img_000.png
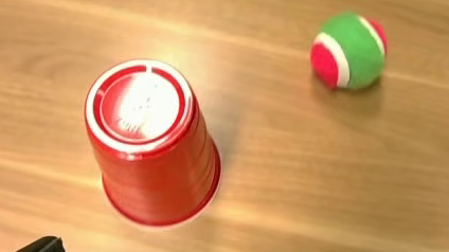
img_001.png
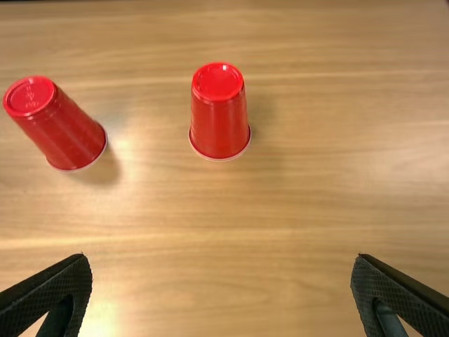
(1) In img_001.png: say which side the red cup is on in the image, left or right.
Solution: left
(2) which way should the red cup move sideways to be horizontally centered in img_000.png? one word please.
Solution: right
